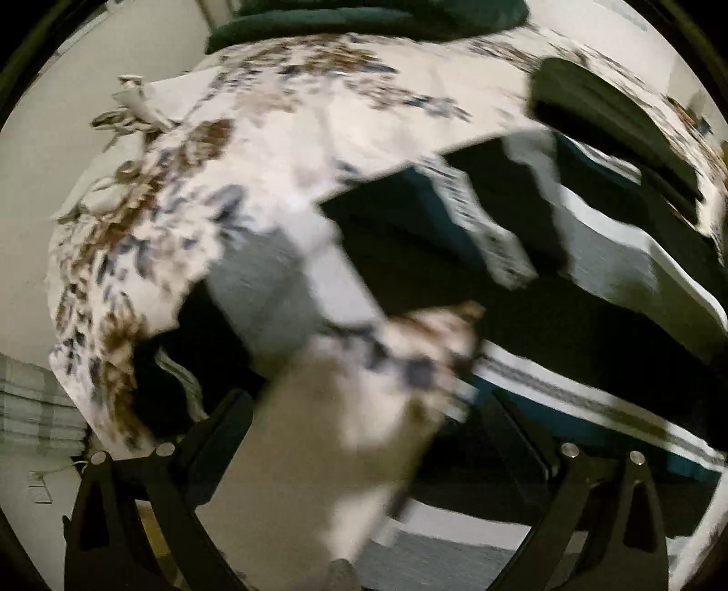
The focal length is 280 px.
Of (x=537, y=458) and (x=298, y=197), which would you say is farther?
(x=298, y=197)

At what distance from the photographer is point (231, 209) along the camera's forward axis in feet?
0.81

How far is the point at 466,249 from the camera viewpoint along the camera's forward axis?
207 mm

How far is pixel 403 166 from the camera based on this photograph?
0.24 metres

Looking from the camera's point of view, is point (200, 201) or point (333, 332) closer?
point (333, 332)

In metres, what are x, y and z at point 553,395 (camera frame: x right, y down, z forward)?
(0.135, 0.062, 0.163)

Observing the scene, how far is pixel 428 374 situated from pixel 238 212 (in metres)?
0.23

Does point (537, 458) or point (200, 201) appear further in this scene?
point (200, 201)

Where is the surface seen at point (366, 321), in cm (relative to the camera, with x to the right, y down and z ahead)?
(0.0, 0.9, 20.4)

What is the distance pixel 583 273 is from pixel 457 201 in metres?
0.13

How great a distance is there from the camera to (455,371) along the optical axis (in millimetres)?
185

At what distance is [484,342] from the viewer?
186 millimetres

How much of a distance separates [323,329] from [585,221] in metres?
0.26

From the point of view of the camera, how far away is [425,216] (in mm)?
221

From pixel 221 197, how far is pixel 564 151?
15.41 inches

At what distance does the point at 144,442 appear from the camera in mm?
193

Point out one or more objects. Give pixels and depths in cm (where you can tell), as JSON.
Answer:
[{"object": "floral bedsheet", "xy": [282, 136], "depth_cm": 27.4}, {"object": "dark green cushion", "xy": [364, 17]}]

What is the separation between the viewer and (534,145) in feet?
0.76
